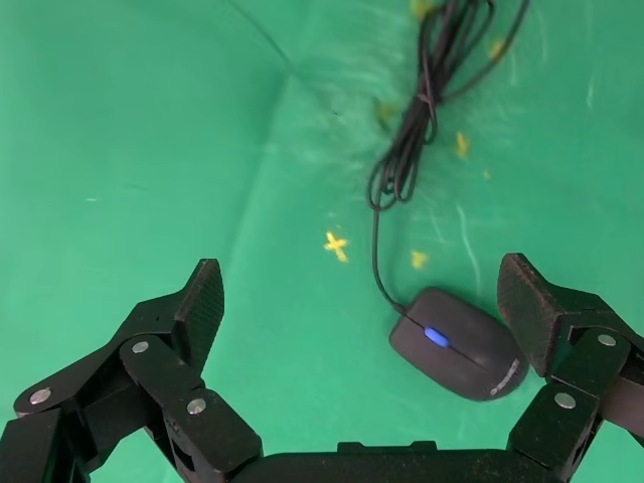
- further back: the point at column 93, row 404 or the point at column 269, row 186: the point at column 269, row 186
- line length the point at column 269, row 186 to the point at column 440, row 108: 11.2 cm
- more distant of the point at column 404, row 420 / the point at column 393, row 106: the point at column 404, row 420
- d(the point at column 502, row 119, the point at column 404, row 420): 22.3 cm
